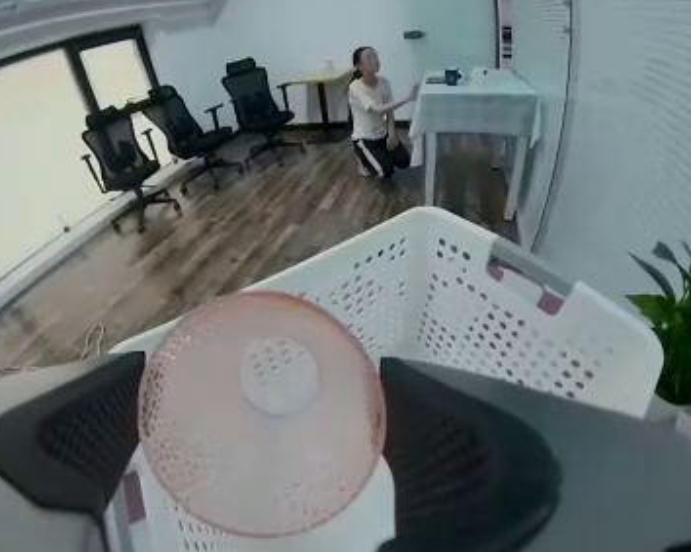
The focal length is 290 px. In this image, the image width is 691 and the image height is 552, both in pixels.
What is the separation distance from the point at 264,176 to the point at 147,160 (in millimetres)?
1174

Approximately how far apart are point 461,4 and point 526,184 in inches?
78.88

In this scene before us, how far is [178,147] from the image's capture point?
7.853 ft

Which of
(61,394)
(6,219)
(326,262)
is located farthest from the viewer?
(6,219)

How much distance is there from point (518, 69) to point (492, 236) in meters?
2.081

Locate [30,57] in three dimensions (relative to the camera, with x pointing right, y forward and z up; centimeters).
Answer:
(-263.2, 113.6, 182.2)

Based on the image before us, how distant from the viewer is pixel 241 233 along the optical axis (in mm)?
1972

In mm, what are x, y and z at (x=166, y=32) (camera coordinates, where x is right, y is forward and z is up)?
(-1953, 2260, 2836)

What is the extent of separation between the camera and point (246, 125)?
2697mm

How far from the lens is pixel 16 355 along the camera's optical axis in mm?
1140

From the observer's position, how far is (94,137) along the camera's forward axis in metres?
1.898

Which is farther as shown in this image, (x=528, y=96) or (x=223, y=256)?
(x=223, y=256)

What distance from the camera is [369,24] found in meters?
2.417

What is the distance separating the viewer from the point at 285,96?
8.957 feet

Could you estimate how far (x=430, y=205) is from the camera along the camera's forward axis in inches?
74.40

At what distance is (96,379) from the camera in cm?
6.4

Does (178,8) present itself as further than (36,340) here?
Yes

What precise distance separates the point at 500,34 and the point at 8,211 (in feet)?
15.883

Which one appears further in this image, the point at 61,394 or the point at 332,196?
the point at 332,196

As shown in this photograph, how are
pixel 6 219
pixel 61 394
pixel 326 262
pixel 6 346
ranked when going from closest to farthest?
pixel 61 394, pixel 326 262, pixel 6 346, pixel 6 219

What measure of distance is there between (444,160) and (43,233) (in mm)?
3761

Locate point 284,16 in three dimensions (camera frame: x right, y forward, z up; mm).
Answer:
(-535, 2501, 2911)

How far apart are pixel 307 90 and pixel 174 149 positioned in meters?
1.801
